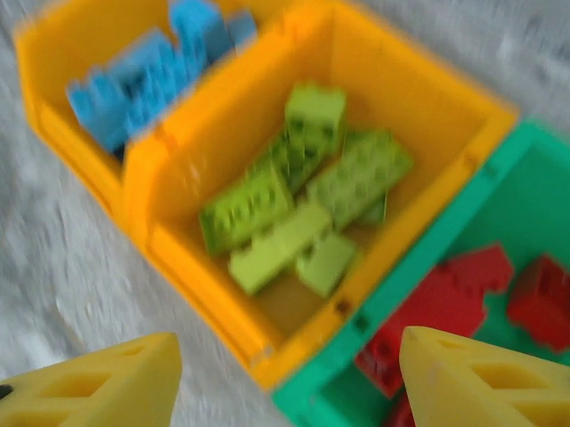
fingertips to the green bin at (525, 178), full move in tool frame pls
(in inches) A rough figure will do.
5 inches to the right; 1 inch up; 4 inches forward
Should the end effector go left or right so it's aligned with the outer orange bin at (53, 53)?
left
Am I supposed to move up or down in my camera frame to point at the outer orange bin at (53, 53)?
up
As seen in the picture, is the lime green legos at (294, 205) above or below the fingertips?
above
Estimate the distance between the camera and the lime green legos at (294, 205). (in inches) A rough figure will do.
roughly 8 inches
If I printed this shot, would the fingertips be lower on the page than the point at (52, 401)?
no
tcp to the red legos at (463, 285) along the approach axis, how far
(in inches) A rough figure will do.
roughly 3 inches
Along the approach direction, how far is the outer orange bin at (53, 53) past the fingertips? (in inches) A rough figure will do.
roughly 7 inches
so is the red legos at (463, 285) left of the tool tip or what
no
